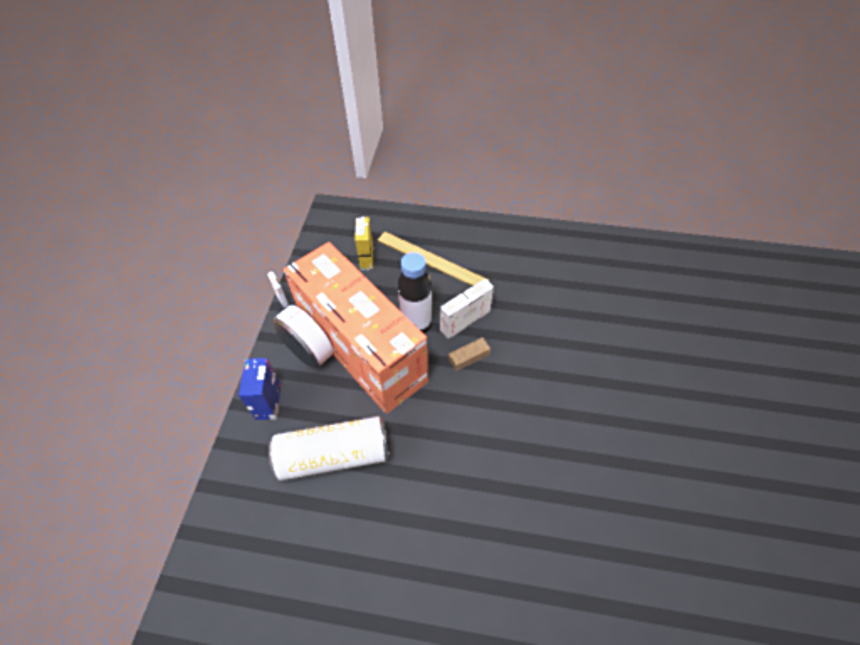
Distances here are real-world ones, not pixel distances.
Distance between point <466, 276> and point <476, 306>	89 mm
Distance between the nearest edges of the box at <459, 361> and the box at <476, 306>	29 mm
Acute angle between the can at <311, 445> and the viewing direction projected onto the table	80 deg
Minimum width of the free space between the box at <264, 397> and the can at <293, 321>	41 mm
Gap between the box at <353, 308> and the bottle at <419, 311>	28 mm
